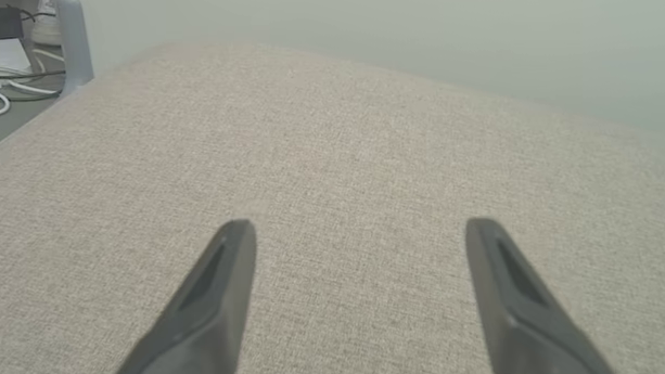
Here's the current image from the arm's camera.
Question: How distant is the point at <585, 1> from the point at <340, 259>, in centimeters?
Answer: 56.2 centimeters

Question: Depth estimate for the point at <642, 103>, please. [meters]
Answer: 0.722 meters

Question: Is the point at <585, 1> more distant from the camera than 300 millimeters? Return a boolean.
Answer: true

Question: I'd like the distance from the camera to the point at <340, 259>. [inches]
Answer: 11.5 inches

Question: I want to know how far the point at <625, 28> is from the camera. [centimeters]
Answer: 66.8 centimeters

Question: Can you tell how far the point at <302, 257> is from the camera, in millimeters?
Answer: 291 millimeters

